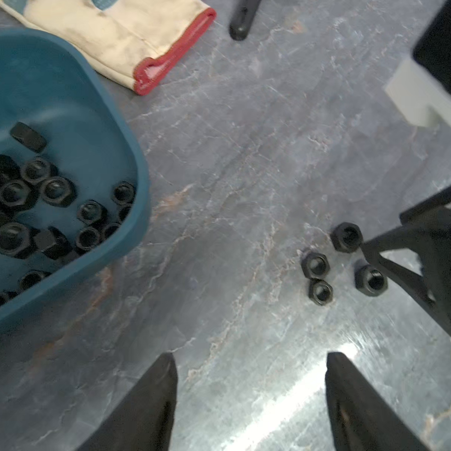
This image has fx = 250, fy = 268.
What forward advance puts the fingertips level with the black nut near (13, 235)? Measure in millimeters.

103 millimeters along the approach axis.

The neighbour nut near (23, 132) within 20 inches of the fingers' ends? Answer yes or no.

Yes

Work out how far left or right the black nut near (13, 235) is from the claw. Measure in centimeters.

It comes to 17.7 centimeters left.

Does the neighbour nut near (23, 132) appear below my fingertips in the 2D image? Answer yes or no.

No.

